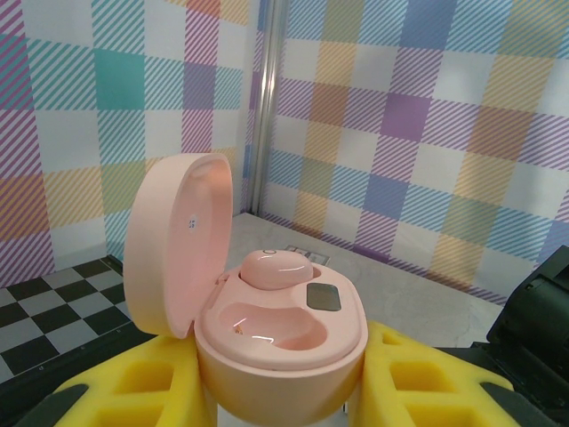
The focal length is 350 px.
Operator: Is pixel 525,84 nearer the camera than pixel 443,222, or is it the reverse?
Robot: Pixel 525,84.
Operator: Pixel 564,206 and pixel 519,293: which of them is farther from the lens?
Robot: Pixel 564,206.
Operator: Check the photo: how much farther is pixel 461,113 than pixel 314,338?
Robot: Approx. 59.8 cm.
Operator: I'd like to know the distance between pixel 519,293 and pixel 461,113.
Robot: Approx. 54.9 cm.
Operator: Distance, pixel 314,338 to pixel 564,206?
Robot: Approx. 74.4 cm.
